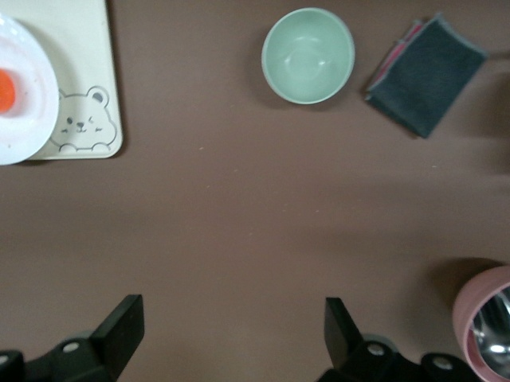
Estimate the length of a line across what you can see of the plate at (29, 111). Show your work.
Actual size ≈ 19.1 cm
Edge pixels: (29, 33), (29, 157)
Apparent size = 157 − 33 = 124 px
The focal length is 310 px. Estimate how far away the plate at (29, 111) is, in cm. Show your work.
Depth = focal length × actual size ÷ apparent size = 310 × 19.1 ÷ 124 = 47.8 cm
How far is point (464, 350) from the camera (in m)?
0.455
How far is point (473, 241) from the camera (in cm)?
50.7
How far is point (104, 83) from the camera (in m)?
0.479
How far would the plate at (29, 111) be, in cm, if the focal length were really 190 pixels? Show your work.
Depth = focal length × actual size ÷ apparent size = 190 × 19.1 ÷ 124 = 29.3 cm
